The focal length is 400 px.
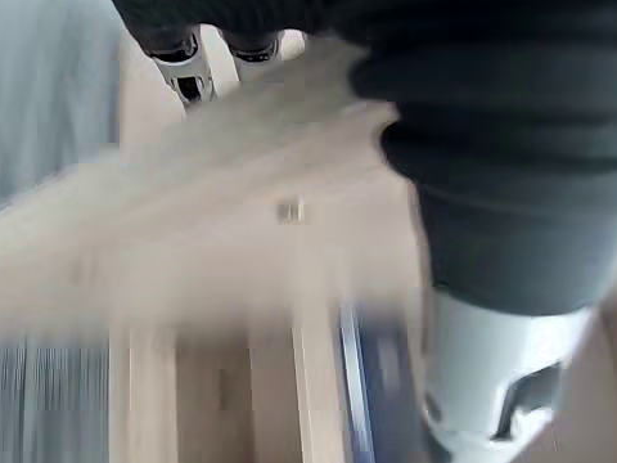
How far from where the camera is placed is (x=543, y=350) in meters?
0.063

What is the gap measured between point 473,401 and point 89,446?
0.778 m

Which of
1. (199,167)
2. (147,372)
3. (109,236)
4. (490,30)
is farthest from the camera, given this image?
(147,372)

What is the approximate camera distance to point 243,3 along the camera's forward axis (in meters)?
0.079

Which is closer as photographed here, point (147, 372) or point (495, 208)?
point (495, 208)

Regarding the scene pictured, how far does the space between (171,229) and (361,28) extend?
117mm

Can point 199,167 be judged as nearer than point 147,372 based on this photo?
Yes

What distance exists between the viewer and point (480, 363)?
7.0cm

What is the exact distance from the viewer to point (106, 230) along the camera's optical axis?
0.151m

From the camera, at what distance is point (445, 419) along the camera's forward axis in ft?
0.265

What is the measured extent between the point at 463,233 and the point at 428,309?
0.020 metres

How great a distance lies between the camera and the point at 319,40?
0.302 ft

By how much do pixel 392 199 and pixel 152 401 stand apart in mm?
602

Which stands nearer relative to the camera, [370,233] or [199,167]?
[199,167]

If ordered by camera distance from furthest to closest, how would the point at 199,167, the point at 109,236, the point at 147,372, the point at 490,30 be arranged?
the point at 147,372
the point at 109,236
the point at 199,167
the point at 490,30

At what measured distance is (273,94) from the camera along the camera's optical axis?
101 mm

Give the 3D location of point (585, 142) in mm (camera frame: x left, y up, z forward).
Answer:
(-31, 10, 47)

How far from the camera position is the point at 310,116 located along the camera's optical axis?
98 millimetres

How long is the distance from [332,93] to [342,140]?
17 millimetres

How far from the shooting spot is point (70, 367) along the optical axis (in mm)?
654

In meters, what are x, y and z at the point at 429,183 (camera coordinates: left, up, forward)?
(-0.018, 0.007, 0.062)

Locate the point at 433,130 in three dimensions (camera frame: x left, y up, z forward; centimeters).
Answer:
(-1.8, 1.5, 6.1)
